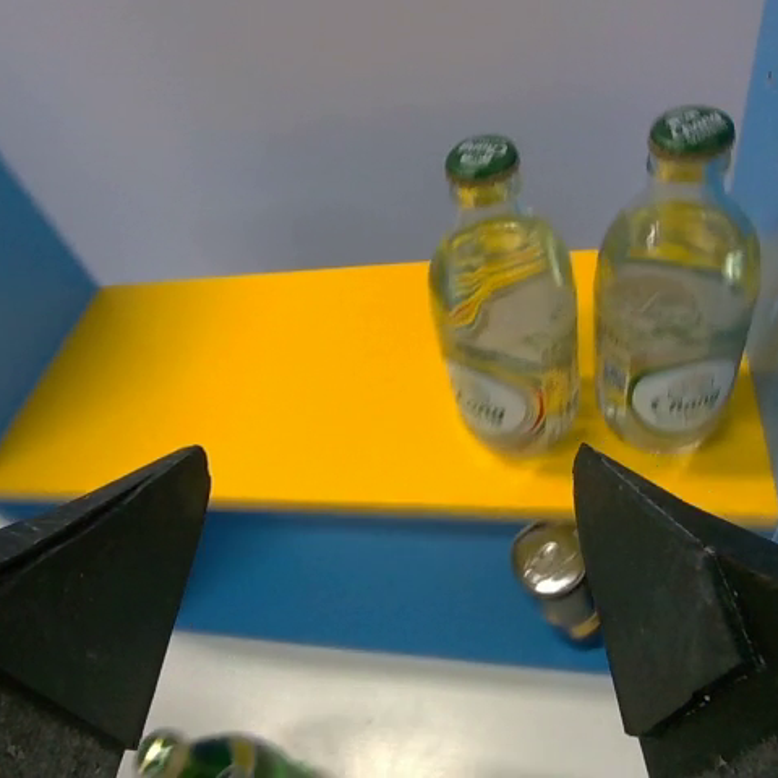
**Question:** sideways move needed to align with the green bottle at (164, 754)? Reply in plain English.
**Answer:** I'd say 0.142 m left.

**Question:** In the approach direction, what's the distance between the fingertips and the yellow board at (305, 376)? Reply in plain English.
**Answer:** 0.194 m ahead.

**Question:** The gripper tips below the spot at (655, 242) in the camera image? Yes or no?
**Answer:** Yes.

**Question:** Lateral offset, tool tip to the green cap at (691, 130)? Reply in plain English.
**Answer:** Close to 0.101 m right.

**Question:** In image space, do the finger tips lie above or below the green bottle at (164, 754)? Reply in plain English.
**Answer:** In the photo, the finger tips are above the green bottle at (164, 754).

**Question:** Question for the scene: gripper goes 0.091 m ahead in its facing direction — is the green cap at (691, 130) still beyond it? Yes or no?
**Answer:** yes

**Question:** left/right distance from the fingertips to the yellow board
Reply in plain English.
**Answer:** Roughly 0.066 m left for the yellow board.

